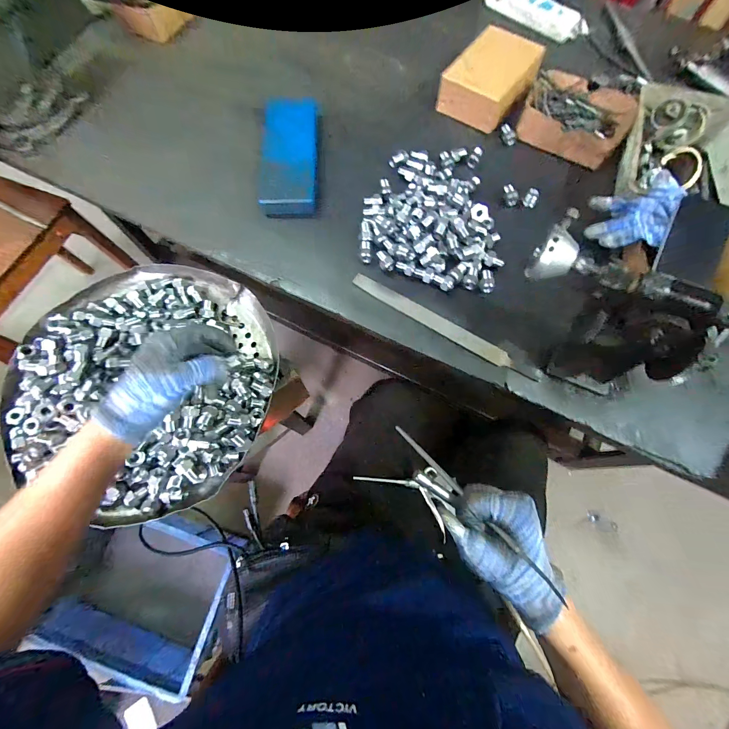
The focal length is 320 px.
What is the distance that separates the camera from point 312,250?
1.770ft

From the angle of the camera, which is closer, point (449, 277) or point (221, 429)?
point (221, 429)

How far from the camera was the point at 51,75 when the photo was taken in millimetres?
570

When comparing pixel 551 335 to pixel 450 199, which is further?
pixel 450 199

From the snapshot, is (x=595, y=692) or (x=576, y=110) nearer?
(x=595, y=692)

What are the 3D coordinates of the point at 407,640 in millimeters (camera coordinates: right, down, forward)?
(36, 231, 270)

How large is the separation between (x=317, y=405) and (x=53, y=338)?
0.650m

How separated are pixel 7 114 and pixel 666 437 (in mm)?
1166

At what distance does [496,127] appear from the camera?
0.590 m

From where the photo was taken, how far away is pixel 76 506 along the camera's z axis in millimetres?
261

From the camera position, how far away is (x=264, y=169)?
21.46 inches

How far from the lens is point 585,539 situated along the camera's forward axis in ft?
3.178

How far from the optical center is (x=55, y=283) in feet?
3.656

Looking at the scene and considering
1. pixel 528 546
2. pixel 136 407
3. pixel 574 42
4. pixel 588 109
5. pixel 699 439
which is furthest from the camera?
pixel 574 42

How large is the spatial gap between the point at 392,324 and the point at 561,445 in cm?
70.4

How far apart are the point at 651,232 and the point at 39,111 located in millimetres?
1030

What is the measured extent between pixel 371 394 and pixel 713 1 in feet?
5.765

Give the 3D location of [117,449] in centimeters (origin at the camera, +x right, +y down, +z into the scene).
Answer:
(-21.4, 7.3, 27.9)

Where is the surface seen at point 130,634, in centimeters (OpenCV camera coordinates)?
(-58.9, 67.8, 81.0)

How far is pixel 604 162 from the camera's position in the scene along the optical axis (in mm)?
551

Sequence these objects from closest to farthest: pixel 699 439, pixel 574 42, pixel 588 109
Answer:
pixel 699 439
pixel 588 109
pixel 574 42

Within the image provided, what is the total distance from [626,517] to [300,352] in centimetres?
111.5

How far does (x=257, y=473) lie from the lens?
947mm
